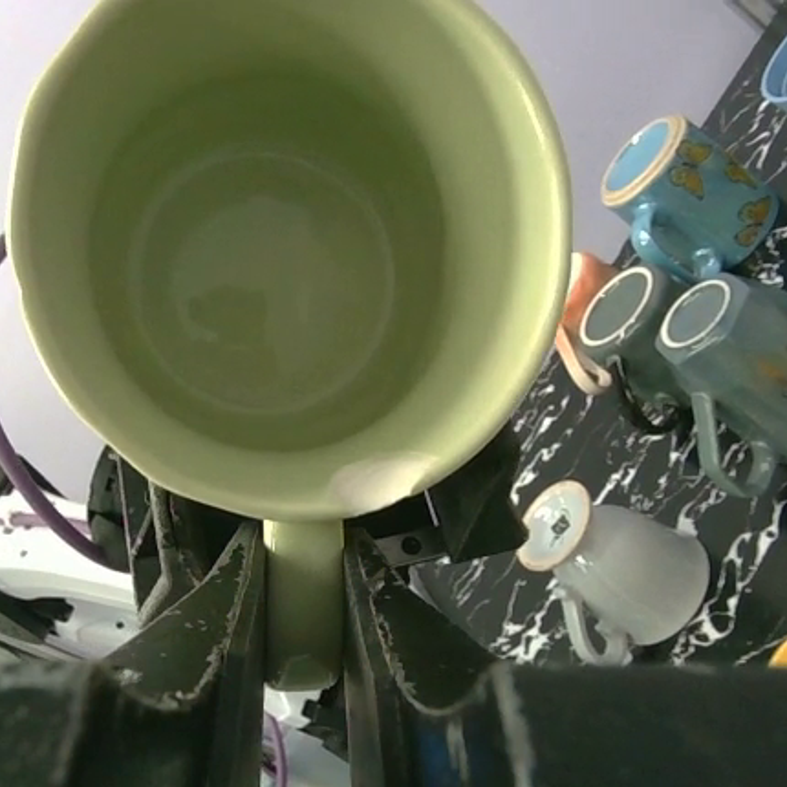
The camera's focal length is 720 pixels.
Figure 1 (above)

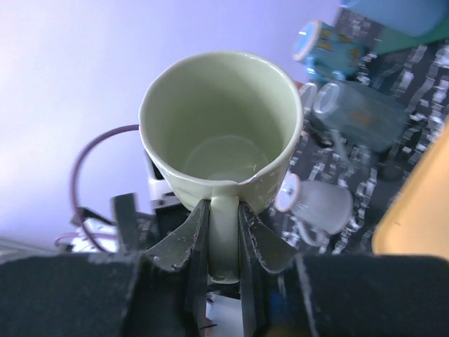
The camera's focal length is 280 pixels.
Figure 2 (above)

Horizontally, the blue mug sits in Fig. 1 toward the right.
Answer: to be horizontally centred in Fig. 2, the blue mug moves left.
